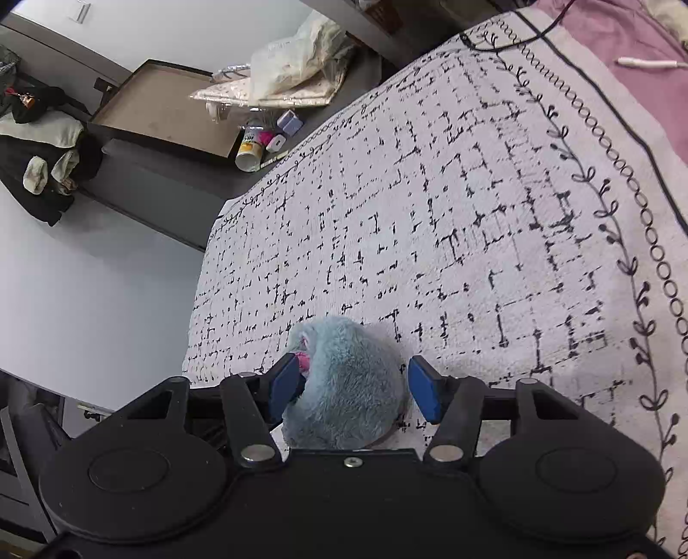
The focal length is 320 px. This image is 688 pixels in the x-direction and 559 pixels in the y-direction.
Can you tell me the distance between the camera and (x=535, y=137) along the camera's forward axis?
0.20 meters

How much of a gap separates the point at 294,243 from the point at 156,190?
1.18 metres

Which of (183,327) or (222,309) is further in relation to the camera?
(183,327)

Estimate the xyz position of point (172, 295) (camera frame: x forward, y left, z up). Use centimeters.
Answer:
(140.4, 88.9, -5.8)

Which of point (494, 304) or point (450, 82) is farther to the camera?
point (450, 82)

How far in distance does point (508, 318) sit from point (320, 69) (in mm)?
593

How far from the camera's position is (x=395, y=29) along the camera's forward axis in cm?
47.8

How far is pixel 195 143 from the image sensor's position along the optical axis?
636mm

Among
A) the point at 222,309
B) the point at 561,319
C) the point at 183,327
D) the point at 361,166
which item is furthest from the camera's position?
the point at 183,327

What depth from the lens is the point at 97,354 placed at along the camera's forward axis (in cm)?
102.6

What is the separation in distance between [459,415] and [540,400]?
0.03m

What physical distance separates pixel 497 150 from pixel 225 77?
69.2 cm

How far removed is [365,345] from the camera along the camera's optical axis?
19.3cm

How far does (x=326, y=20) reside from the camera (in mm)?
440

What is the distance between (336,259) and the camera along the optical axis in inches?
12.35

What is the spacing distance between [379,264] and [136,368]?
1380mm

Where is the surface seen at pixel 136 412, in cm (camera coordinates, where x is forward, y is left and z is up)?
(6.7, 5.8, -3.5)

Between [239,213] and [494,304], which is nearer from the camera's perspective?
[494,304]

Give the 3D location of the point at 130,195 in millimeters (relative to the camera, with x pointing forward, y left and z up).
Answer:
(1187, 1027, 409)

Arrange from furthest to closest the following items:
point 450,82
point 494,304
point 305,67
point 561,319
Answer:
point 305,67 > point 450,82 > point 494,304 > point 561,319

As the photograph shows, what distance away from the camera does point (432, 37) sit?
0.54m

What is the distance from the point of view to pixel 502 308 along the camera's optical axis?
0.18 meters

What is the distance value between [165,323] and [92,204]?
2.320 ft
